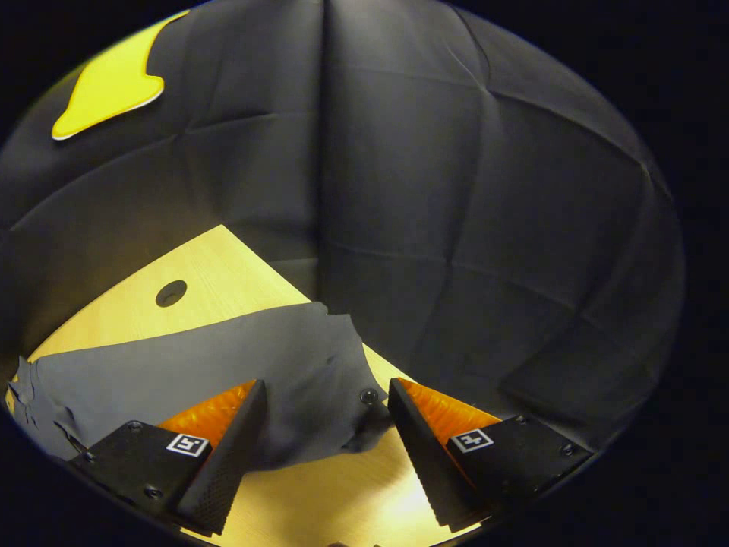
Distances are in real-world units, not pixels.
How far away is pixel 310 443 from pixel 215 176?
46.0 centimetres

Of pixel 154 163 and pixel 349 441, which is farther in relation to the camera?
pixel 154 163

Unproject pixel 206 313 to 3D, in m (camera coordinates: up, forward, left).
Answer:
(-0.059, 0.263, 0.203)

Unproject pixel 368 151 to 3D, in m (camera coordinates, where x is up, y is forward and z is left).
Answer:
(0.234, 0.368, -0.016)

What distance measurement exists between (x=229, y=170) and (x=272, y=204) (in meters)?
0.12

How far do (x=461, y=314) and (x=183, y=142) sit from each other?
2.070 feet

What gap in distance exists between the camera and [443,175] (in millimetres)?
368

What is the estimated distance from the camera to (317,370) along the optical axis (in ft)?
0.60

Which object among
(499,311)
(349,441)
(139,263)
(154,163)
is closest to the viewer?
(349,441)

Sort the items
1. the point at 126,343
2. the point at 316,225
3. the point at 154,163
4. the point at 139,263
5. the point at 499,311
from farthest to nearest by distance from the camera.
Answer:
the point at 316,225 → the point at 499,311 → the point at 139,263 → the point at 154,163 → the point at 126,343

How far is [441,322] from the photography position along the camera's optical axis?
514 mm

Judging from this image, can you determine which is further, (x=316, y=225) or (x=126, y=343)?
(x=316, y=225)

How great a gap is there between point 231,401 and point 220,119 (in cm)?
43.6

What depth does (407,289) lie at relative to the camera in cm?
50.3

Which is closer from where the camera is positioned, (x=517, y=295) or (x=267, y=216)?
(x=517, y=295)

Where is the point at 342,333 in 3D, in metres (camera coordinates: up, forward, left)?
(-0.061, 0.214, 0.019)

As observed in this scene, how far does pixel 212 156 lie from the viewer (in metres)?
0.31

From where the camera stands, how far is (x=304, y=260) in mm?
569

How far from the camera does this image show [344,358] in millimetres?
193

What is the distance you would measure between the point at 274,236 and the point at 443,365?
0.54 m

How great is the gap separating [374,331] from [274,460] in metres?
0.47

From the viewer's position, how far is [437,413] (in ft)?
0.32

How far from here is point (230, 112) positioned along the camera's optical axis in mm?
272
